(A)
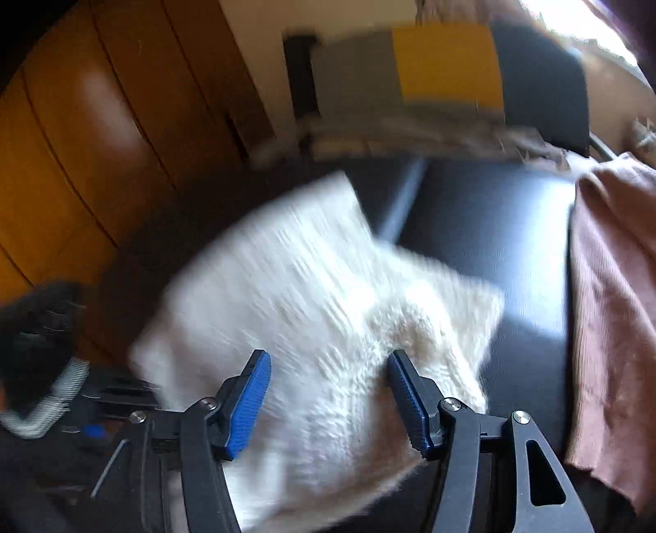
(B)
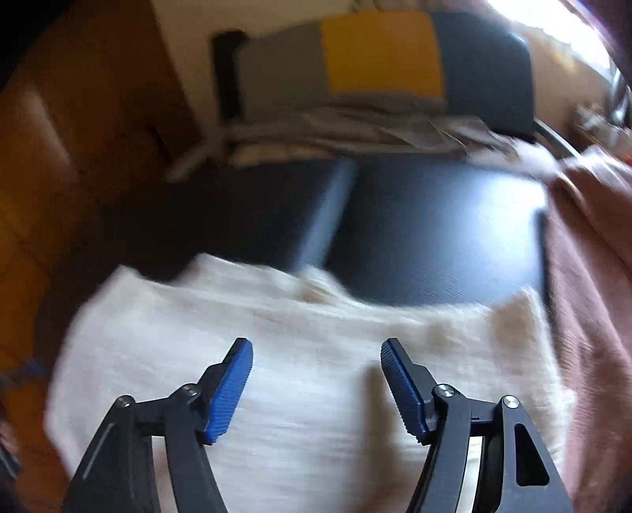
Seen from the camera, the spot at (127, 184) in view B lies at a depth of 75.0 centimeters.
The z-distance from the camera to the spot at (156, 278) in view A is 33.2 centimeters.
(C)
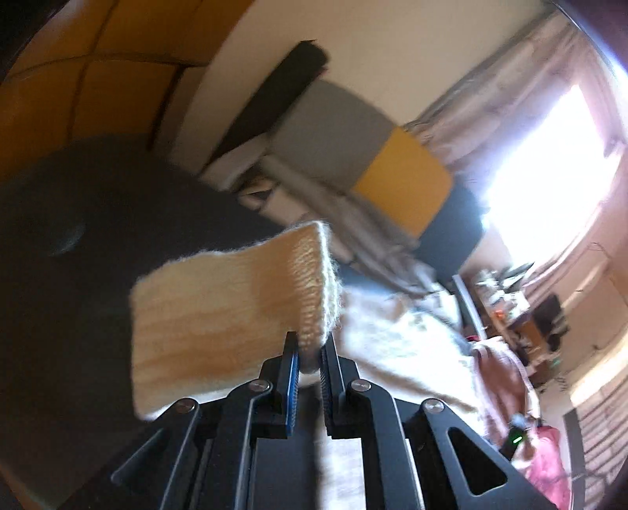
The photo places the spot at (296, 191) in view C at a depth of 77.7 centimeters.
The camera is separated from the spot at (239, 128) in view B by 71.0 centimeters.
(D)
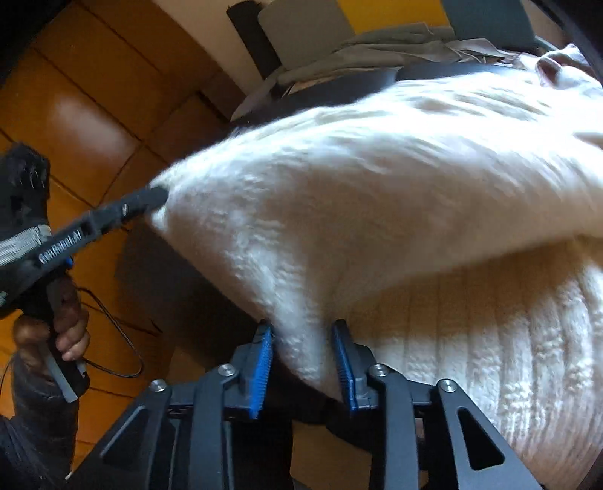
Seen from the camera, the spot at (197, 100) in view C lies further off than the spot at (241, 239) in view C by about 41.0 centimeters.
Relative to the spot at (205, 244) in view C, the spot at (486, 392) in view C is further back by 14.5 centimeters.
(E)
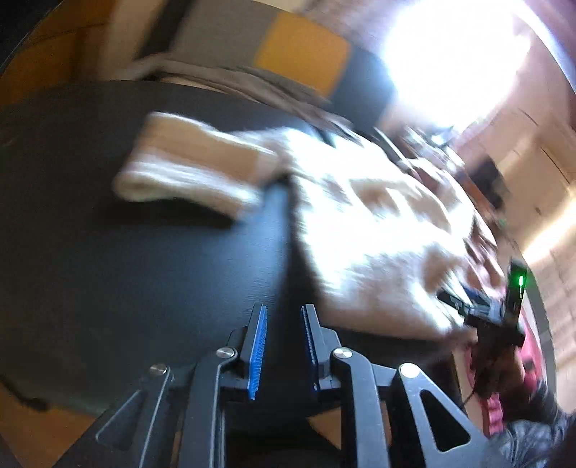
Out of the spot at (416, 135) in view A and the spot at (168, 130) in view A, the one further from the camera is the spot at (168, 130) in view A.
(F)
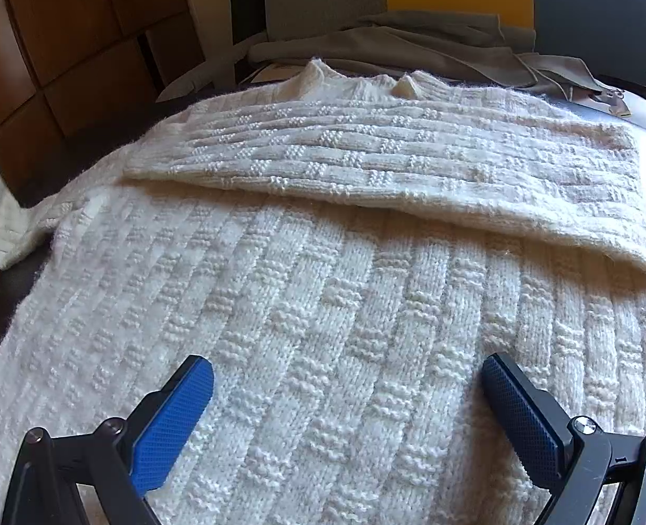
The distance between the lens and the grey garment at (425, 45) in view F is 52.5 centimeters.
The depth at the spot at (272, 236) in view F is 16.1 centimeters.
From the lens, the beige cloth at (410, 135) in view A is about 54.7 centimeters away.
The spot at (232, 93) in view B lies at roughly 74.4 centimeters from the camera.
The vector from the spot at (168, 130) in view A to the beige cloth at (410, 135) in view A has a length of 93.0 centimeters.
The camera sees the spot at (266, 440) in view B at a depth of 10.4 centimeters.
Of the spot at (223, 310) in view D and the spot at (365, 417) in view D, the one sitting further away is the spot at (223, 310) in view D.
